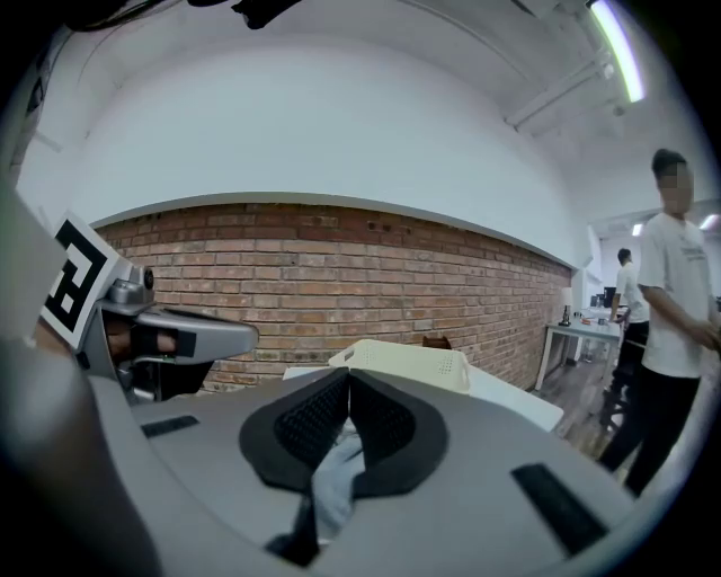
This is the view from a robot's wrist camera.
Estimate the distance between the camera and the point at (361, 255). I need it in cm. Answer: Roughly 73.5 cm from the viewpoint.
Estimate the distance between the camera and the point at (293, 285). I need it in cm. Answer: Roughly 67.6 cm from the viewpoint.
Estimate the distance between the camera and the basket at (411, 363). I need it in cm. Answer: Roughly 54.2 cm from the viewpoint.
Estimate the distance between the camera and the point at (481, 201). I need it in cm. Answer: Roughly 73.5 cm from the viewpoint.
Estimate the distance between the camera and the point at (268, 289). I need it in cm. Answer: Roughly 65.4 cm from the viewpoint.
